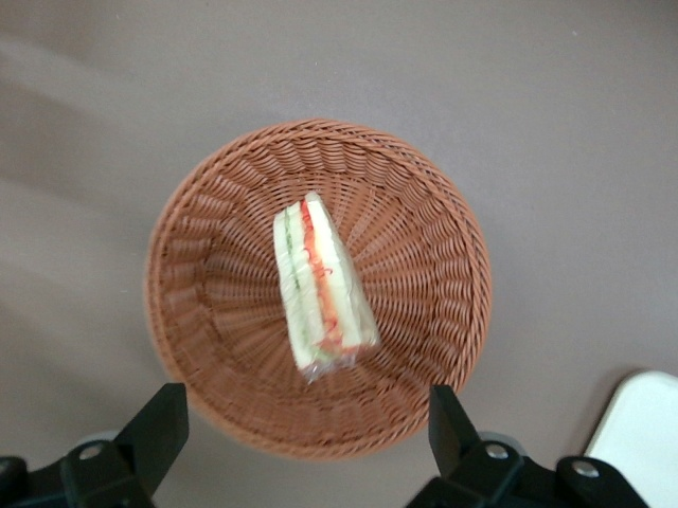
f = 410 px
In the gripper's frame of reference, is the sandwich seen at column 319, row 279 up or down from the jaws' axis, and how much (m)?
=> Up 0.015 m
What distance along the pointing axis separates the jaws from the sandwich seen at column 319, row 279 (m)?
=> 0.140 m
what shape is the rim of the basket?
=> round, like a circle
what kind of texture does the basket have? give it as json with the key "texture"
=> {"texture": "woven"}
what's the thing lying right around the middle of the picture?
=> it's a sandwich in clear plastic wrap.
